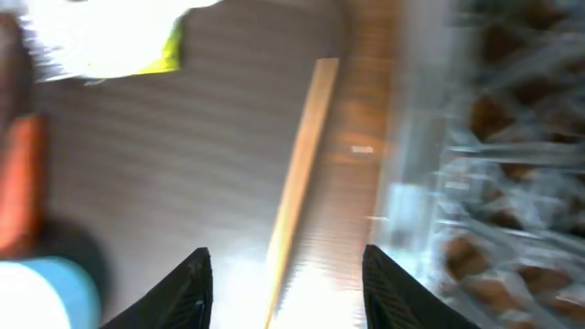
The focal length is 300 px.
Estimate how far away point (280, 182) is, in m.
0.256
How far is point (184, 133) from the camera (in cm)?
26.6
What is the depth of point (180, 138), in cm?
26.7
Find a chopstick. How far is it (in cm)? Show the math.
Position in the image: (297, 183)
Endpoints: (283, 189), (306, 195)
Size in pixels = sqrt((306 - 283)^2 + (195 - 189)^2) = 24 px
Physical size ≈ 2.0 cm
Depth = focal length * physical size / size in pixels = 300 * 2.0 / 24 = 25.0 cm
